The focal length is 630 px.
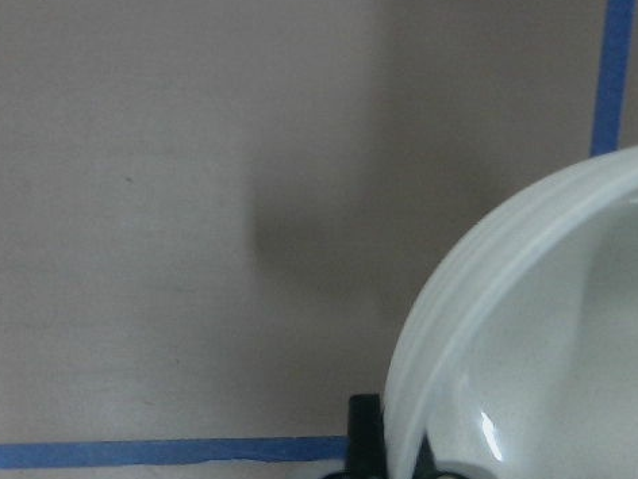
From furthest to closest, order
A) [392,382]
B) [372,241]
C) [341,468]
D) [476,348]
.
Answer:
[372,241] → [476,348] → [392,382] → [341,468]

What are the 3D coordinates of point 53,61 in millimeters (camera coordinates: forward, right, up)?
(201, -86, 57)

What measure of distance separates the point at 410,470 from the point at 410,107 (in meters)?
0.126

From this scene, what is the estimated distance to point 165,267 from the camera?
0.219 meters

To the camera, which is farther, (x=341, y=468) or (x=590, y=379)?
(x=590, y=379)

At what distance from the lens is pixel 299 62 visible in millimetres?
206

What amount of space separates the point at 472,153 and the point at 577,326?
0.068m

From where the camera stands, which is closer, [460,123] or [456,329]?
[456,329]

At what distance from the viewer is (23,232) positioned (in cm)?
21.4

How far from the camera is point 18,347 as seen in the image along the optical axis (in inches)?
8.78

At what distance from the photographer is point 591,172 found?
0.511 ft

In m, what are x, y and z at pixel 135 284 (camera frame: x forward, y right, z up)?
(0.220, -0.064, -0.016)

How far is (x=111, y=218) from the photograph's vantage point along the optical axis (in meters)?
0.214

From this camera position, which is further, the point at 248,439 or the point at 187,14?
the point at 248,439

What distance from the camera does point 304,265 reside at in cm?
22.2

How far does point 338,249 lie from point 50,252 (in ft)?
0.323

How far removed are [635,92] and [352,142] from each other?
0.332 ft

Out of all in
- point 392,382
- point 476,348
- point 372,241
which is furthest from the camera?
point 372,241

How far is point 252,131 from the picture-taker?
0.210m

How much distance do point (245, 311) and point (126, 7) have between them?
0.109 metres

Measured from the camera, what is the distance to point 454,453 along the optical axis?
7.98 inches

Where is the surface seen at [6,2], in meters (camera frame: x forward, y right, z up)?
(0.196, -0.099, 0.075)

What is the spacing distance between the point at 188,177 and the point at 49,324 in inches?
2.80
